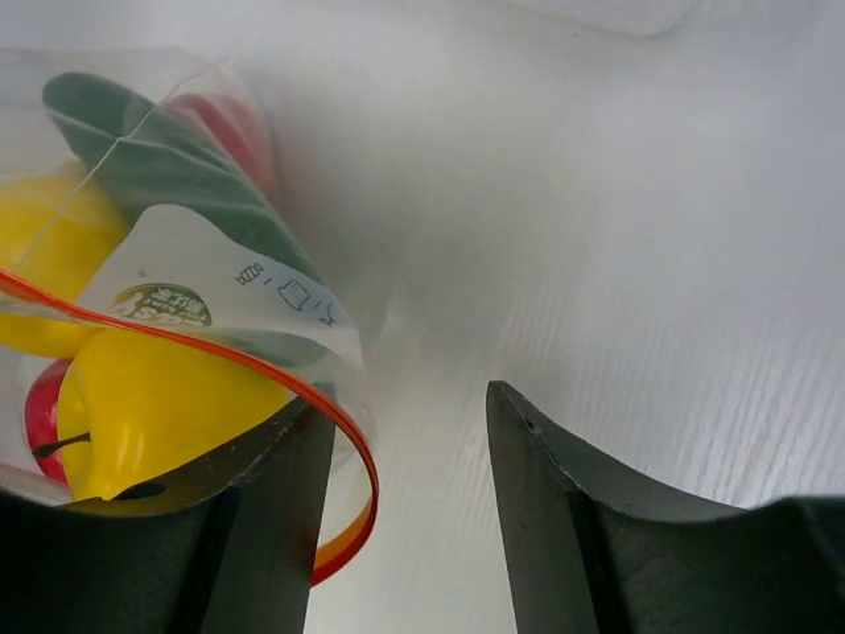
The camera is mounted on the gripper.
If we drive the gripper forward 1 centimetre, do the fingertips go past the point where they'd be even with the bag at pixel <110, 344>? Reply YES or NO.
NO

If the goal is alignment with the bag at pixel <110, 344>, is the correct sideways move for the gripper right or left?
left

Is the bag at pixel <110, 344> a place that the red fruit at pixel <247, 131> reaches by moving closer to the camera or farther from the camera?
closer

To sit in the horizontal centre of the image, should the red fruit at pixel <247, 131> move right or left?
right

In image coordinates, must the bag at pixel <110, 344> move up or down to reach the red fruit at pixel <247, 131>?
up

